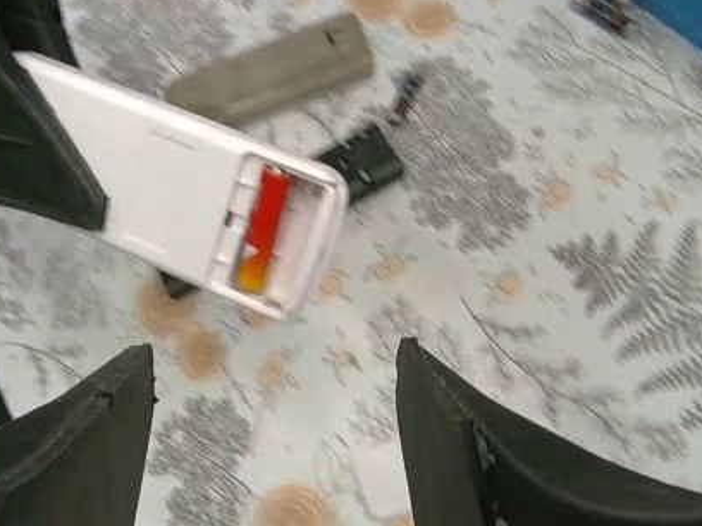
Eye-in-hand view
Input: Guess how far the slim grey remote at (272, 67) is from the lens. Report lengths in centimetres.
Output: Depth: 41.1 centimetres.
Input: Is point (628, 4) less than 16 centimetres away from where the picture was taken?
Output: no
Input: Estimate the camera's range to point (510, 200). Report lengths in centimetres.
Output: I'd say 37.5 centimetres.
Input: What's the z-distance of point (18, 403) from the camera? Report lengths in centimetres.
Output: 38.0 centimetres, roughly.
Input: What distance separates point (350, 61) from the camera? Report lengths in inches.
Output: 16.0 inches from the camera.
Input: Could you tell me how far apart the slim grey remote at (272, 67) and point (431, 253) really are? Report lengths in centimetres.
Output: Just about 15.1 centimetres.
